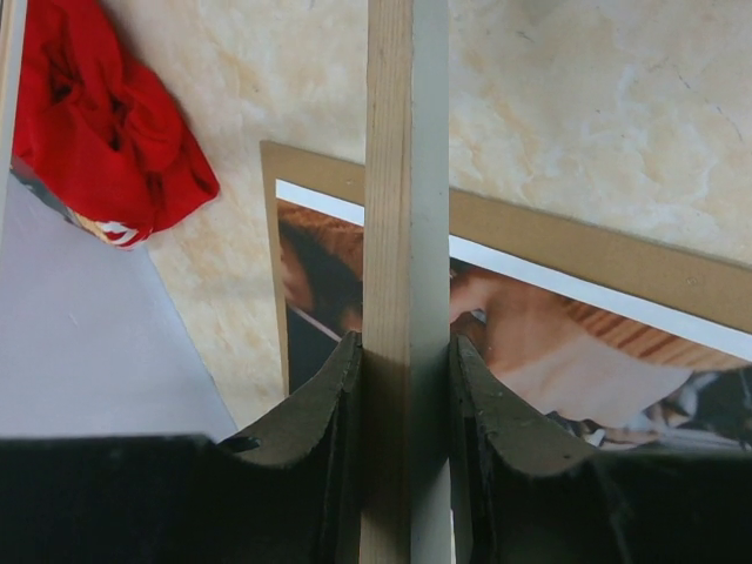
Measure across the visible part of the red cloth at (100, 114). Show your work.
Physical size ≈ 12.8 cm
Edges: (33, 169), (153, 73)
Size in the image = sqrt((153 - 33)^2 + (169 - 73)^2) = 154 px
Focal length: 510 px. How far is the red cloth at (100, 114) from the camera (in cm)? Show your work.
Distance from the camera = focal length * physical size / size in the image = 510 * 12.8 / 154 = 42.4 cm
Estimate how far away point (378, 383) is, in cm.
12.4
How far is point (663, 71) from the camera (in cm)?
24.5
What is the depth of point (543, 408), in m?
0.371
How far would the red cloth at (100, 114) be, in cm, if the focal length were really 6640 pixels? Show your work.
Distance from the camera = focal length * physical size / size in the image = 6640 * 12.8 / 154 = 551.9 cm
